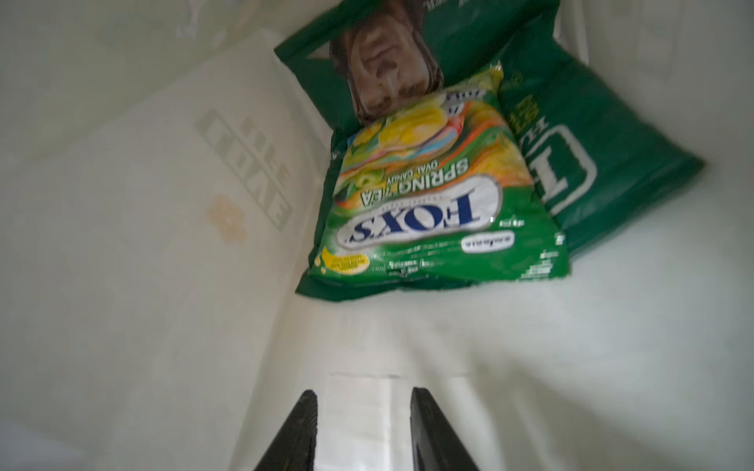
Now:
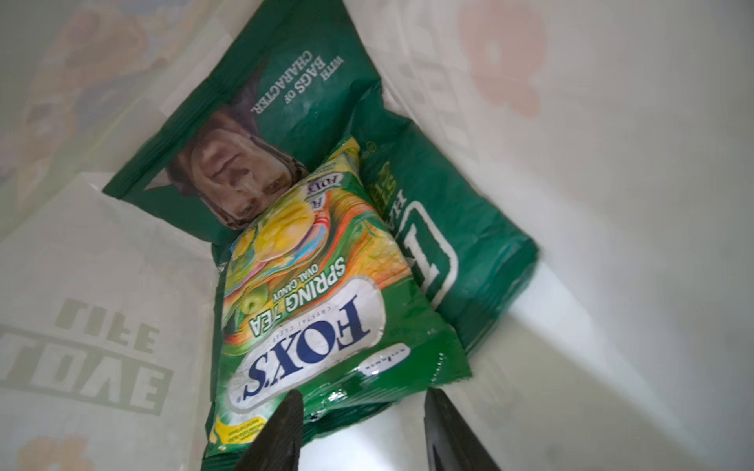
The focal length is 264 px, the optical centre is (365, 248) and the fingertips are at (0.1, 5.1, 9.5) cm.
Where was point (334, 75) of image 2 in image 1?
out of view
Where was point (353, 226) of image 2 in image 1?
[487, 134]
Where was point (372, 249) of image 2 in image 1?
[503, 155]
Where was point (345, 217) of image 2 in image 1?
[480, 126]
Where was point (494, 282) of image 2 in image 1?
[631, 197]
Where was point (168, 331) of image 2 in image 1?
[295, 180]
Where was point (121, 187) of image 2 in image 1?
[287, 52]
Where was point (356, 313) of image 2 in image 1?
[469, 203]
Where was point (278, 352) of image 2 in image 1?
[386, 218]
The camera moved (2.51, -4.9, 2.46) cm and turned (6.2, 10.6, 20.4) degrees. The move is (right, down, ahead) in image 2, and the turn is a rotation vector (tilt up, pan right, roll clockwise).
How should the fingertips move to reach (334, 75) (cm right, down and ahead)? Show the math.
Match in image 1: out of view, so can't triangulate
Depth ≈ 16.6 cm
Right of the camera ≈ -2.0 cm
Down from the camera ≈ -10.2 cm
Offset = (right, down, depth) - fingertips = (-2.0, -10.2, 16.6) - (0.1, 5.1, 9.5) = (-2.1, -15.3, 7.1) cm
Would closing now pinch that exact spot? no
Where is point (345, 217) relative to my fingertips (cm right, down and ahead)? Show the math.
Match in image 1: (480, 126)
Lens distortion: small, but non-square pixels can throw off triangulation
Depth ≈ 15.1 cm
Right of the camera = (x - centre x) × depth / focal length = (345 - 365) × 15.1 / 264 = -1.1 cm
Down from the camera = (y - centre y) × depth / focal length = (217 - 248) × 15.1 / 264 = -1.8 cm
Offset = (right, down, depth) - fingertips = (-1.1, -1.8, 15.1) - (0.1, 5.1, 9.5) = (-1.2, -6.9, 5.6) cm
Would closing now pinch that exact spot? no
